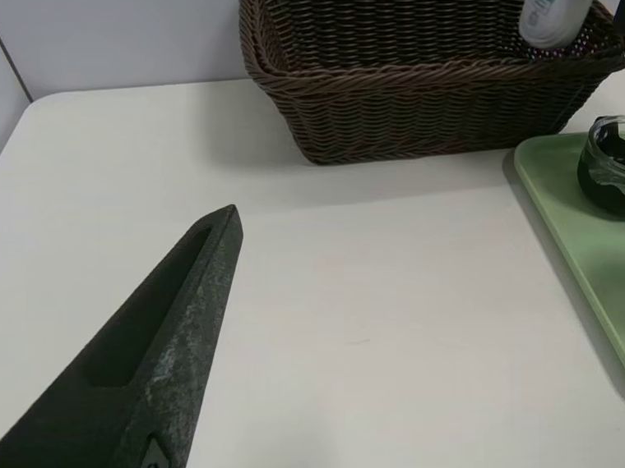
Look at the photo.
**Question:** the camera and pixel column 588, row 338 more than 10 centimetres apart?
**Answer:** yes

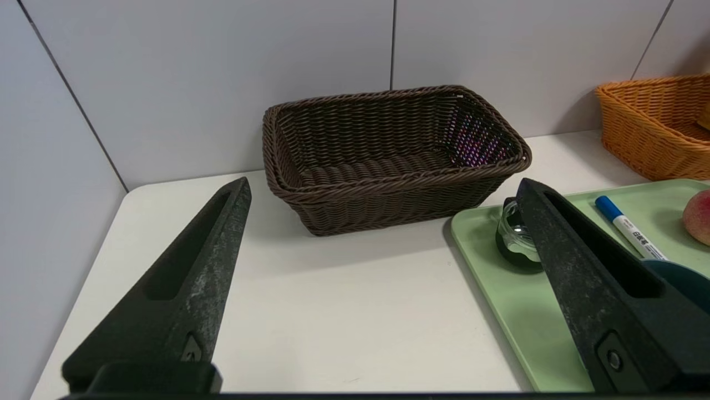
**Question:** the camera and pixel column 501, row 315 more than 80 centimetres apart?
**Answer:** no

